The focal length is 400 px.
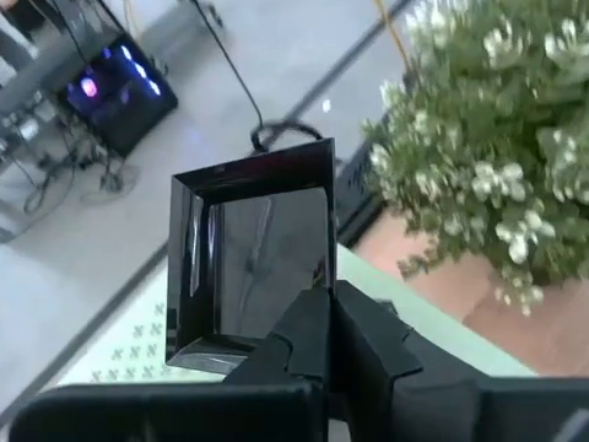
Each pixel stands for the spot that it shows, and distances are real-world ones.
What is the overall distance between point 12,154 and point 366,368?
8.984 feet

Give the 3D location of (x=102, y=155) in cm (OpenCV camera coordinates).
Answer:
(-108.4, -37.0, 221.4)

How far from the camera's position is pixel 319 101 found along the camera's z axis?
5.802 feet

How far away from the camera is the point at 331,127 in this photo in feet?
5.43

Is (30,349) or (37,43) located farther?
(37,43)

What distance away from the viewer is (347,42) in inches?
75.77

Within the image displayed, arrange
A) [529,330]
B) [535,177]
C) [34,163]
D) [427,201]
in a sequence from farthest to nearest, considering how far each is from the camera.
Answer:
[34,163]
[529,330]
[427,201]
[535,177]

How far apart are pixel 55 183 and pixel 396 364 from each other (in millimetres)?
2666

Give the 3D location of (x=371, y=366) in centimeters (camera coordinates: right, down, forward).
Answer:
(1.3, 2.5, 6.7)

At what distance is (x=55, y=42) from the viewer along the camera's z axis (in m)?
1.89

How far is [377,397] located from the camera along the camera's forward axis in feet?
0.21

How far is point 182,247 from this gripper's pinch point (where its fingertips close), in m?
0.05

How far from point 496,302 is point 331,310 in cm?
25.5

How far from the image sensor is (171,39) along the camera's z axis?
2.39 meters

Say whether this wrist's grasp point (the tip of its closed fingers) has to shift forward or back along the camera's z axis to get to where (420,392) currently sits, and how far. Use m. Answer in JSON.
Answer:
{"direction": "back", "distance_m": 0.060}

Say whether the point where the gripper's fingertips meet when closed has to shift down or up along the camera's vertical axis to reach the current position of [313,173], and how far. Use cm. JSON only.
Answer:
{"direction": "up", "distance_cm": 3.4}

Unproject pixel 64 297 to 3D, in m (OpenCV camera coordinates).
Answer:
(-1.025, 0.342, 1.735)

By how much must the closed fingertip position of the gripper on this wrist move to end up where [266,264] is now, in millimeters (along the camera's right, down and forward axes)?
(-17, -6, 18)

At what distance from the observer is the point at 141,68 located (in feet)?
6.73

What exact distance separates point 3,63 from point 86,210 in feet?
2.88

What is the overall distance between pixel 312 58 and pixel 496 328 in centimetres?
189.9

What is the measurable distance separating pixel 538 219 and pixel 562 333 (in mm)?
164

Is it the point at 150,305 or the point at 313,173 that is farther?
the point at 150,305

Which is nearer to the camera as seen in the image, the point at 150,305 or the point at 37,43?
the point at 150,305

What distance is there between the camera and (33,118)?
2351 millimetres

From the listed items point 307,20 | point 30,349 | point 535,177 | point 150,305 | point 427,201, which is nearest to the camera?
point 535,177

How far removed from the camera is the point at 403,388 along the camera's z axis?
5.5cm
